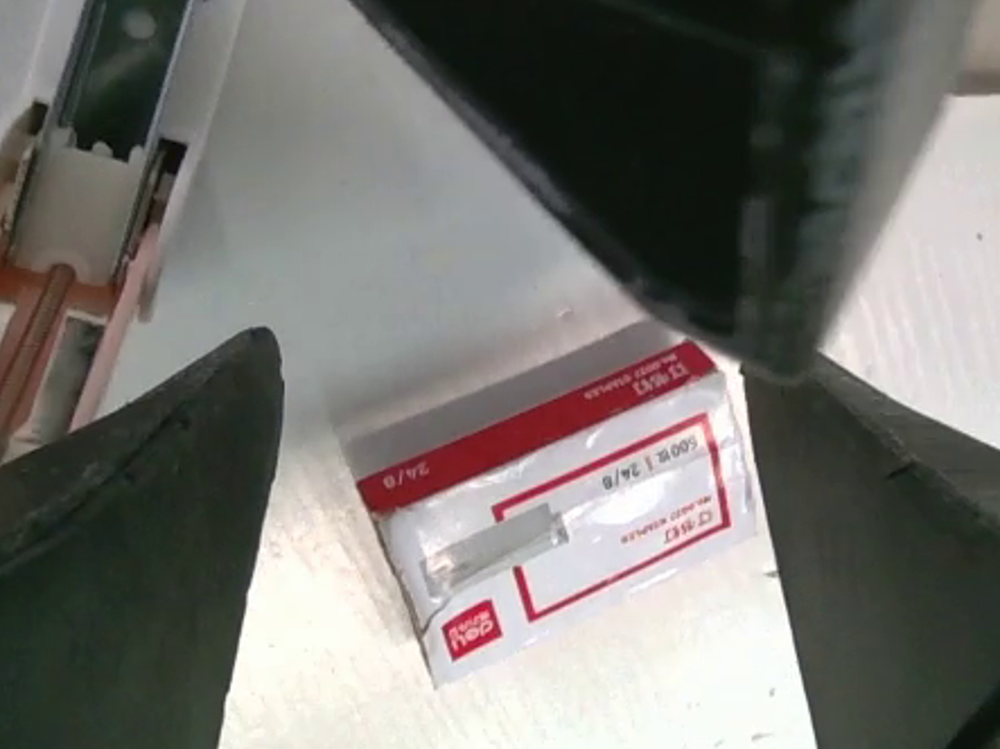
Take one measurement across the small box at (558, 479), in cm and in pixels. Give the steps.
Real size ~ 4.4 cm
Endpoints: (516, 377), (609, 600)
Size in the image = sqrt((609 - 516)**2 + (600 - 377)**2) = 242 px
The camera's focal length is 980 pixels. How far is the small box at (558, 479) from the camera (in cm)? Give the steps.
Distance = focal length * real size / size in the image = 980 * 4.4 / 242 = 17.8 cm
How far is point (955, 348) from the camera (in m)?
0.213
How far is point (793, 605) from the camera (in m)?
0.126
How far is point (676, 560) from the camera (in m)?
0.185
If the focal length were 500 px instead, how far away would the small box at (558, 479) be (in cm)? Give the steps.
Distance = focal length * real size / size in the image = 500 * 4.4 / 242 = 9.1 cm
